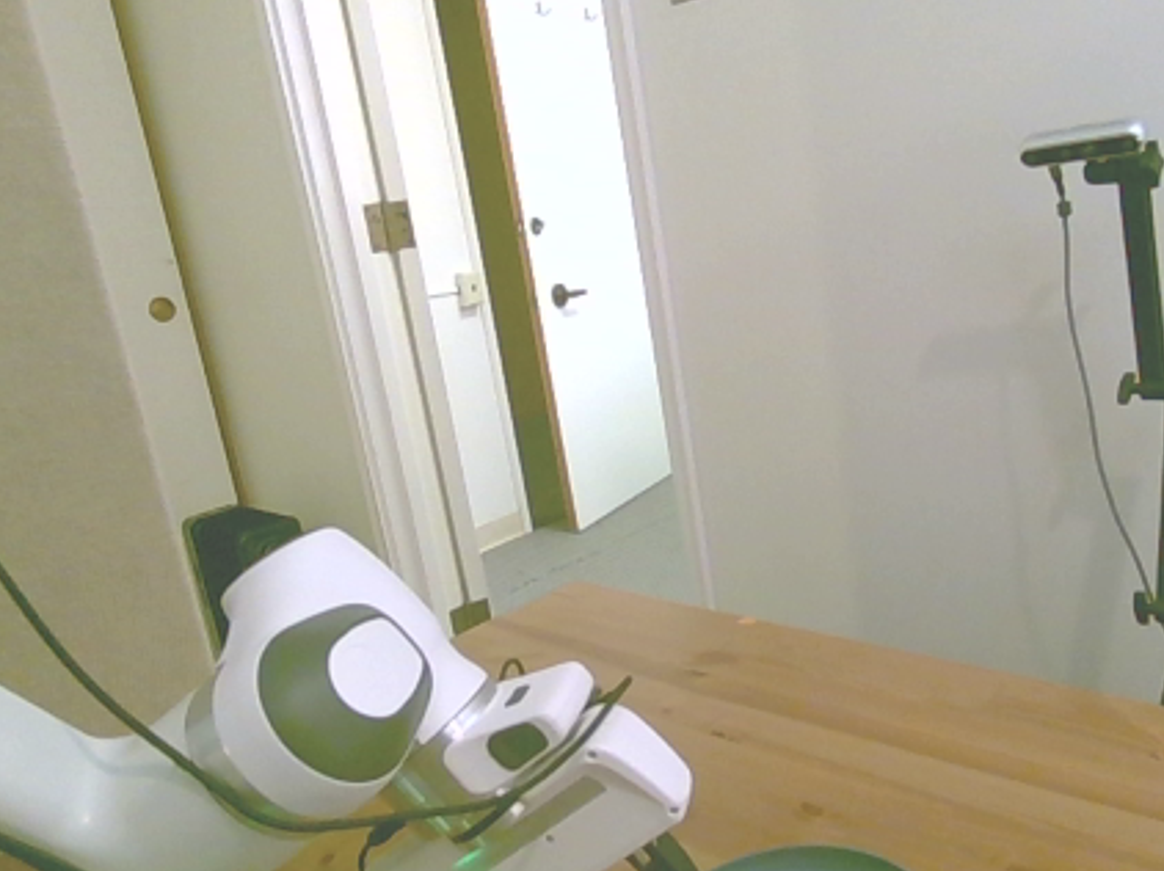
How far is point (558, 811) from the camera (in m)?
0.610
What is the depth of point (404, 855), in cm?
63.1
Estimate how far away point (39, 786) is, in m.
0.490
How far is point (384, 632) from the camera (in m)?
0.548
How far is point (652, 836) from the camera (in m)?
0.614
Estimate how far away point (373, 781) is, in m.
0.511
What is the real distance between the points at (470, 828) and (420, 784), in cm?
4.3
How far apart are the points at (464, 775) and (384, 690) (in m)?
0.088
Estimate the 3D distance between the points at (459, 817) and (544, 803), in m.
0.048
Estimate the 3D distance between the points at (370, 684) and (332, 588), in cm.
7.7
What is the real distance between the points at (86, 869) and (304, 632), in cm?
14.6
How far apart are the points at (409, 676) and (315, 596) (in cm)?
6.7
